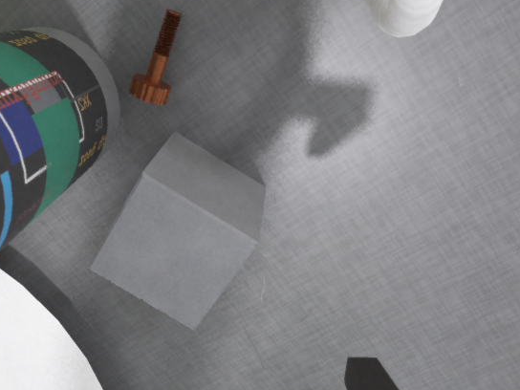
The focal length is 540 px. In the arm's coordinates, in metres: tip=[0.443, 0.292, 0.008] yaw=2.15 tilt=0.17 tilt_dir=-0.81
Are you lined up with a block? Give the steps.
Block: at (183, 231)
Where the gripper would land: (188, 241)
Gap right in the image ≈ -0.001 m
Gap up in the image ≈ 0.003 m
Image right, in the arm's axes = (cos(yaw), sin(yaw)) = (cos(2.15), sin(2.15)) = (-0.547, 0.837)
Image up, in the arm's axes = (-sin(yaw), cos(yaw)) = (-0.837, -0.547)
Move = gap right × image right + gap up × image up = -0.001 × (-0.547, 0.837) + 0.003 × (-0.837, -0.547) = (-0.002, -0.002) m
Target = tip + move = (0.443, 0.292) + (-0.002, -0.002) = (0.441, 0.290) m
Distance to move = √((-0.002)² + (-0.002)²) = 0.003 m
Lined up (within 0.02 m)? 0.003 < 0.02, so yes
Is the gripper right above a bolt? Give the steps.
Bolt: at (153, 79)
Where the gripper would land: (188, 241)
Gap right in the image ≈ -0.020 m
Gap up in the image ≈ 0.042 m
Image right, in the arm's axes = (cos(yaw), sin(yaw)) = (cos(2.15), sin(2.15)) = (-0.547, 0.837)
Image up, in the arm's axes = (-sin(yaw), cos(yaw)) = (-0.837, -0.547)
Move = gap right × image right + gap up × image up = -0.020 × (-0.547, 0.837) + 0.042 × (-0.837, -0.547) = (-0.024, -0.040) m
Target = tip + move = (0.443, 0.292) + (-0.024, -0.040) = (0.419, 0.252) m
Distance to move = √((-0.024)² + (-0.040)²) = 0.047 m
Lined up (within 0.02 m)? 0.047 ≥ 0.02, so no
